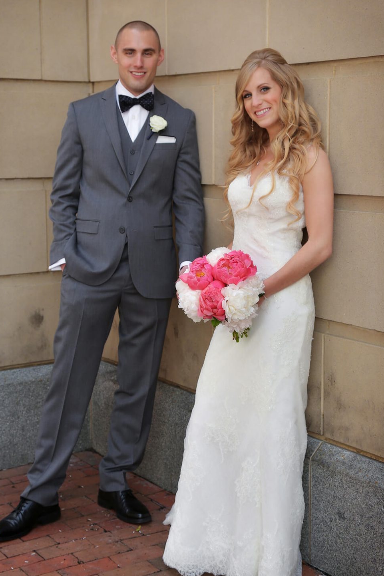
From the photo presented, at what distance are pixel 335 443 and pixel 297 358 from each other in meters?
0.46

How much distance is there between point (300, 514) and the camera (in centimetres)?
364

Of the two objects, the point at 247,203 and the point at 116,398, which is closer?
the point at 247,203

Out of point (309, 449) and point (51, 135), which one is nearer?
point (309, 449)

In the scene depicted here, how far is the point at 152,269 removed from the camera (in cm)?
430

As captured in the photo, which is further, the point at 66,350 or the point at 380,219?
the point at 66,350

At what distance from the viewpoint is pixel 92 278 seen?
4.22 meters

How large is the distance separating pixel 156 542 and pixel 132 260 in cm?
145

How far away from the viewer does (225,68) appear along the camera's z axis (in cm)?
419

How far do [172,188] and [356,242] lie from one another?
1220 millimetres

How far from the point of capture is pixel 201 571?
12.4 ft

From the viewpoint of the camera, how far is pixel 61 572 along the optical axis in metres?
3.85

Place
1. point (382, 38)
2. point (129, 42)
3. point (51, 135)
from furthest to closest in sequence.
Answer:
point (51, 135) → point (129, 42) → point (382, 38)

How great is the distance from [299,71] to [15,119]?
201 cm

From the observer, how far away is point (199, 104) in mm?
4417

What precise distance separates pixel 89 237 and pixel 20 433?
5.29 feet

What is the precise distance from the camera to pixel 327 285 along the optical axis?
371cm

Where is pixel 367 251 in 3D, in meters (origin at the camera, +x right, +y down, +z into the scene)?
(0.75, -0.16, 3.50)

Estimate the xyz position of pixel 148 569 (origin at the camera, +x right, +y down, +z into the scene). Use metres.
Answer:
(-0.21, 1.34, 3.87)

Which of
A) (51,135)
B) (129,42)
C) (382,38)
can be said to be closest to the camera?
(382,38)

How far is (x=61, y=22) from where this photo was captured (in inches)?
201

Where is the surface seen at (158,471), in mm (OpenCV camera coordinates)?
(-198, 1099, 4866)

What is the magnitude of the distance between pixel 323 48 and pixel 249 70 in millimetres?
332
